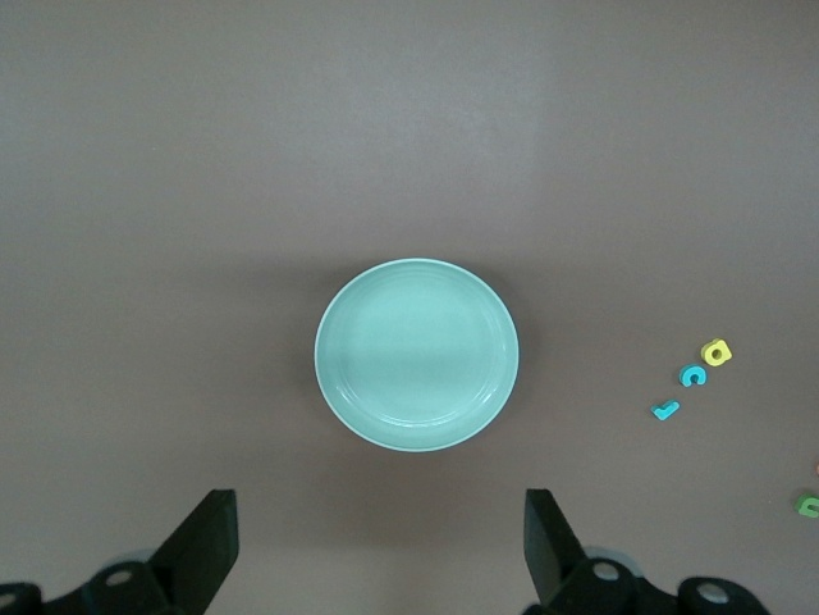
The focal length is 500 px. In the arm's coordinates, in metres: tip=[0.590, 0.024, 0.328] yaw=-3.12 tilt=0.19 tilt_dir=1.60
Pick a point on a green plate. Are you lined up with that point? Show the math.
Green plate: pixel (416, 340)
Spot straight below the gripper: (401, 282)
Error right in the picture ≈ 0.014 m
Error up in the picture ≈ -0.058 m
Picture right, in the arm's axes = (cos(yaw), sin(yaw)) = (cos(-3.12), sin(-3.12)) = (-1.000, -0.022)
Picture up, in the arm's axes = (-sin(yaw), cos(yaw)) = (0.022, -1.000)
Move = error right * picture right + error up * picture up = 0.014 * (-1.000, -0.022) + (-0.058) * (0.022, -1.000) = (-0.015, 0.058) m
New position = tip + move = (0.590, 0.024) + (-0.015, 0.058) = (0.575, 0.082) m
Distance to move = sqrt((-0.015)^2 + 0.058^2) = 0.060 m
Lined up (within 0.02 m)? 0.060 >= 0.02, so no
